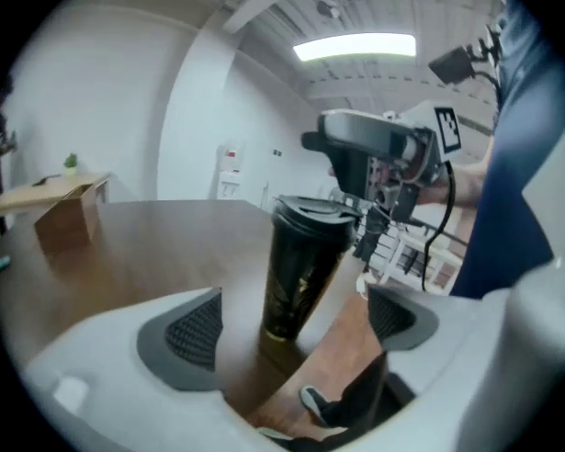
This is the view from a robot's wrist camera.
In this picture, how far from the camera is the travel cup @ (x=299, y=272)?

4.6 inches

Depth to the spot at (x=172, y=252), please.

10.9 inches

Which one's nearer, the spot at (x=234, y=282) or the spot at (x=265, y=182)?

the spot at (x=234, y=282)

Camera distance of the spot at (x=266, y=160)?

81.8 inches

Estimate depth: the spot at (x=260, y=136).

71.3 inches

